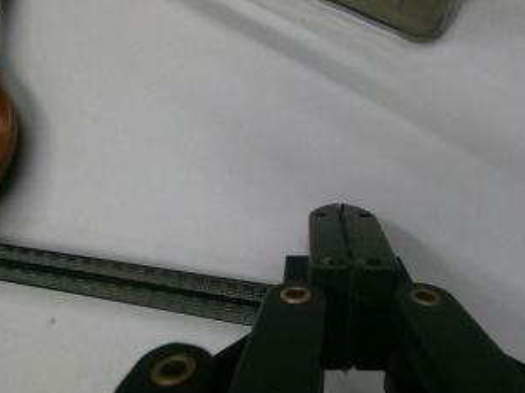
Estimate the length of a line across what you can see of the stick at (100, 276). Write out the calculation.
True size ≈ 1.1 cm
Edges: (97, 297), (104, 259)
Apparent size = √((104 - 97)² + (297 - 259)²) = 39 px
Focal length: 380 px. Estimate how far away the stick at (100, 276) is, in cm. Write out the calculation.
Distance = focal length × true size / apparent size = 380 × 1.1 / 39 = 10.7 cm
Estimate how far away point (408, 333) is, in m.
0.062
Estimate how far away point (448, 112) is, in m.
0.127
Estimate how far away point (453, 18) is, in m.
0.141
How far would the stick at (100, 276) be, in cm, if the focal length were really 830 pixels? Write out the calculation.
Distance = focal length × true size / apparent size = 830 × 1.1 / 39 = 23.4 cm
